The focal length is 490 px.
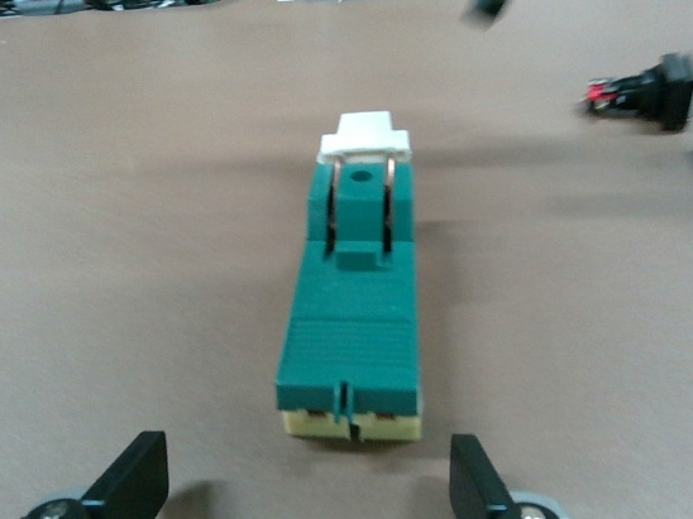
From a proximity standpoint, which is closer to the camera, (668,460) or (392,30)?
(668,460)

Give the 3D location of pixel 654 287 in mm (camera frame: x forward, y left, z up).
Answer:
(207, -130, -12)

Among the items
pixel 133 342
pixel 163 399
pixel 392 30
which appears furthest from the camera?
pixel 392 30

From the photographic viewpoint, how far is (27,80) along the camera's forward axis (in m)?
0.459

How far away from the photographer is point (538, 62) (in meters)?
0.421

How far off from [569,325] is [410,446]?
0.084 metres

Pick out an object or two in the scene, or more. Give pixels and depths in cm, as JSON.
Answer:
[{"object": "switch", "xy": [355, 316], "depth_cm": 16.0}]

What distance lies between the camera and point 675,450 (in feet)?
0.495

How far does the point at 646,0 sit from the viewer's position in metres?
0.547

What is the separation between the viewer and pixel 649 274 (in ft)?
0.699

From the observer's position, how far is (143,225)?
0.262m

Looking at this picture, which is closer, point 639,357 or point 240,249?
point 639,357

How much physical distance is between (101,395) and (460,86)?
1.096ft

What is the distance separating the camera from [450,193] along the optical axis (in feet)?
0.886

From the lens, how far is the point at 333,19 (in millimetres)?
559

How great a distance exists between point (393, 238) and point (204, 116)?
242mm

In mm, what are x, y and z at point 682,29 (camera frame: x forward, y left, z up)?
(465, -312, 214)
